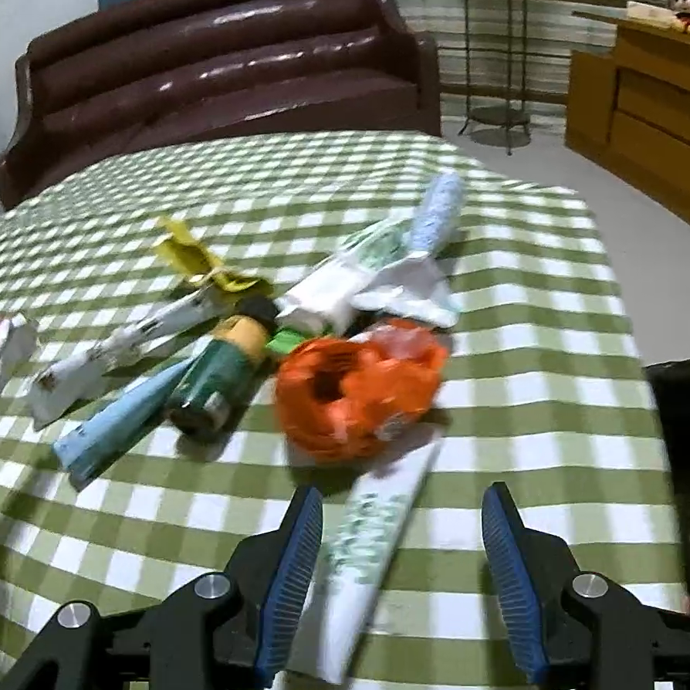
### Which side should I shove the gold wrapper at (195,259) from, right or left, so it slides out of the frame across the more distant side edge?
left

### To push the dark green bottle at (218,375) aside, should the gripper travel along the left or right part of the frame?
left

